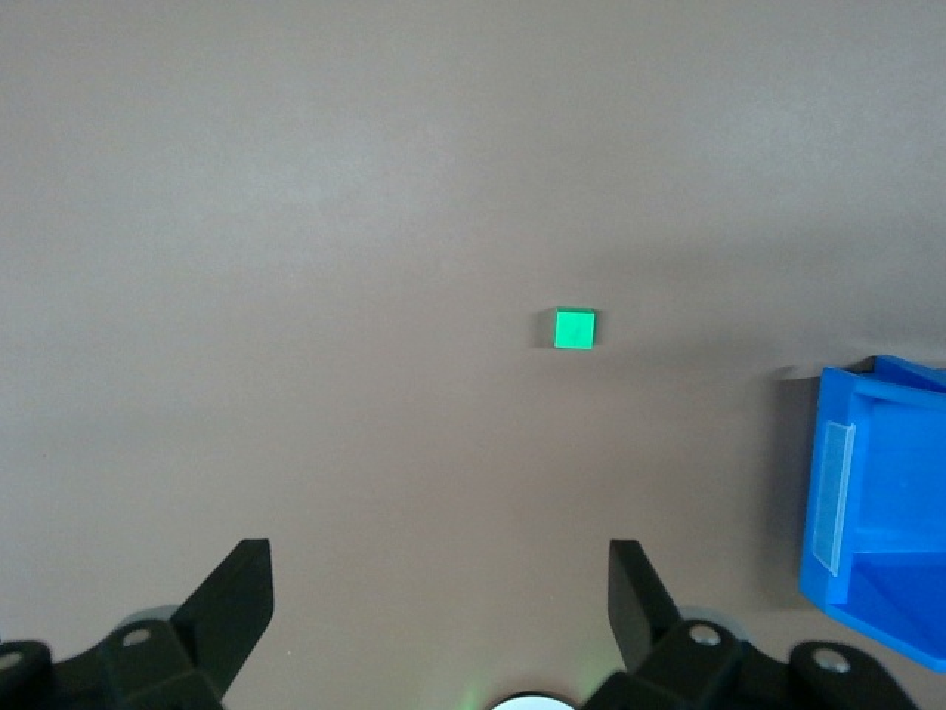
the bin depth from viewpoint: 0.601m.
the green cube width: 0.041m.
